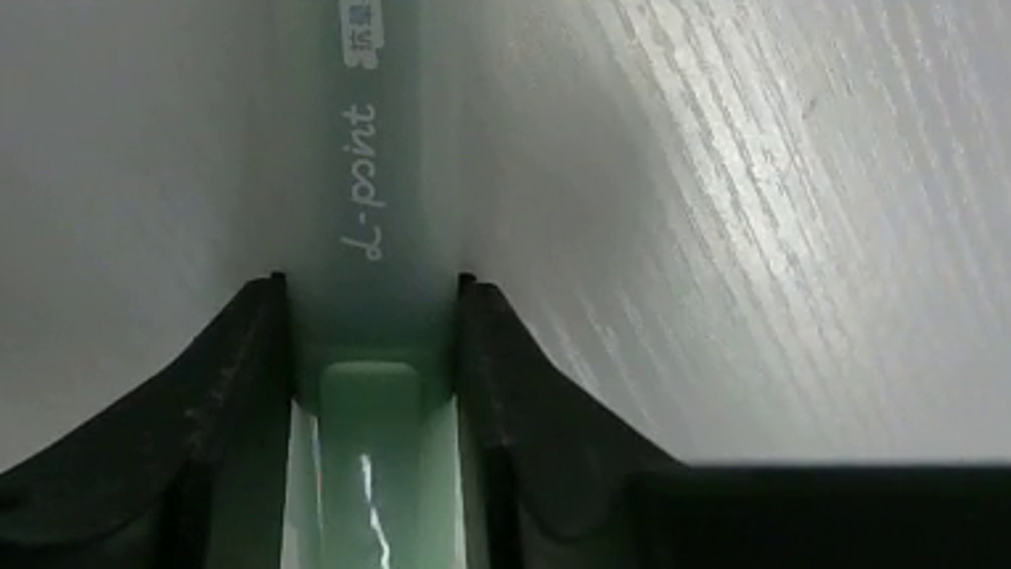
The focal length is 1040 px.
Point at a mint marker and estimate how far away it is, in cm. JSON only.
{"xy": [366, 43], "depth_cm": 12.4}
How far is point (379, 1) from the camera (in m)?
0.123
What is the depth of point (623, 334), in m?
0.150
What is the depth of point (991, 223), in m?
0.145
